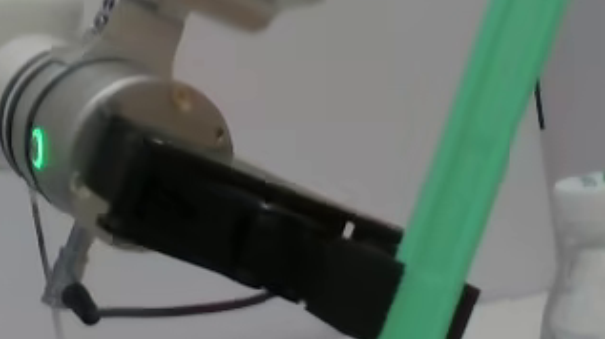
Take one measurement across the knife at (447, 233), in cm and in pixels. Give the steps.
Physical size ≈ 2.1 cm
Opposite edges: (411, 220), (478, 244)
Size in pixels = √((478 - 411)² + (244 - 220)²) = 71 px
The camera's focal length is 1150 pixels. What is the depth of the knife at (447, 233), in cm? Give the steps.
Distance = focal length · physical size / size in pixels = 1150 · 2.1 / 71 = 34.0 cm
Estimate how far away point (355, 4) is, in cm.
87.5
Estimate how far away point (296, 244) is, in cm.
33.9
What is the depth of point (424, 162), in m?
0.91
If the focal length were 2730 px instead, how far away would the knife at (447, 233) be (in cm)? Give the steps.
Distance = focal length · physical size / size in pixels = 2730 · 2.1 / 71 = 80.7 cm
